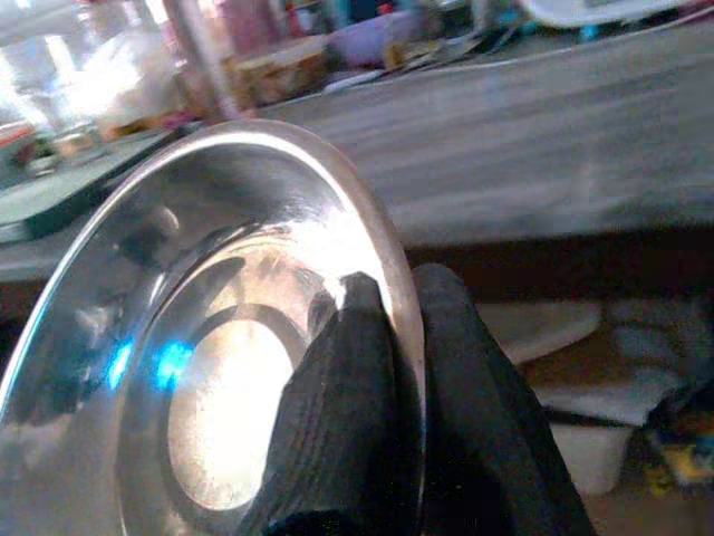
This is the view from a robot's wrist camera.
Query: Looking at this photo, what's the depth of the spot at (520, 163)? (Unit: inches) A rough figure will do. Digits only.
Result: 11
Query: What's the z-distance of the steel plate near (213, 336) from the camera? (Unit: inches) A rough figure will do. Digits only.
Result: 6
Query: Can you measure the spot at (86, 405) to the steel plate near (213, 336)? (Unit: inches) A rough figure will do. Digits only.
Result: 2
